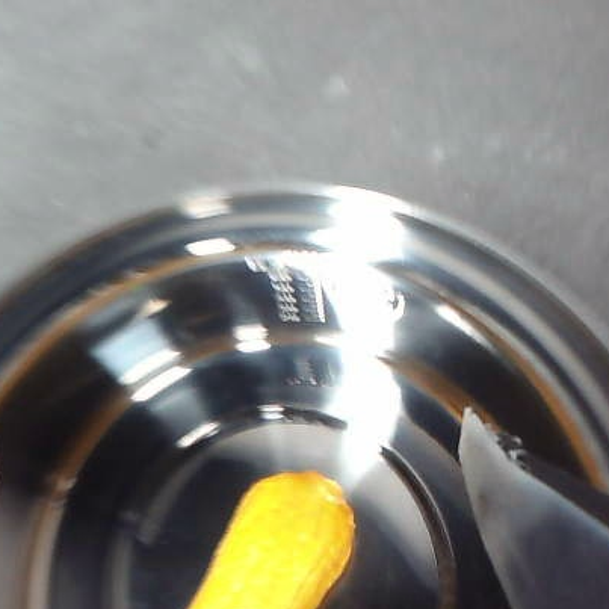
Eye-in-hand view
which way to nudge the arm for the steamer at (340, 224), left or right
Right.
Does the corn at (281, 549) lie left or right of the jaws?
Right.
Along the tool's up/down axis, how far is the corn at (281, 549) from the gripper's pointing line?
Down: 8.4 cm.
Along the approach direction, how far must the gripper still advance to reach the corn at (281, 549)?
6.8 cm.
Tell me how much farther the gripper must advance to line up with the steamer at (340, 224).
10.2 cm.
